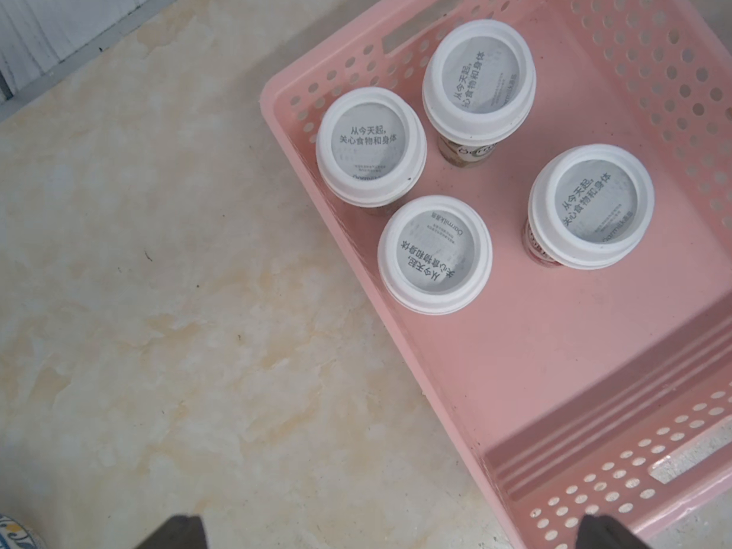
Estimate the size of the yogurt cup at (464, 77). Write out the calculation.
Actual size ≈ 6.8 cm
Edges: (436, 48), (515, 130)
Size in the image = √((515 - 436)² + (130 - 48)²) = 114 px
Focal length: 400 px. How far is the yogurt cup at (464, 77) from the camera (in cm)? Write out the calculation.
Depth = focal length · actual size / size in the image = 400 · 6.8 / 114 = 23.9 cm
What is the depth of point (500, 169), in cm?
31.3
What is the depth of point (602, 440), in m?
0.293
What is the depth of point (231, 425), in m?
0.323
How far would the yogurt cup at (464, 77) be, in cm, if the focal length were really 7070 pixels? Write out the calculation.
Depth = focal length · actual size / size in the image = 7070 · 6.8 / 114 = 421.7 cm
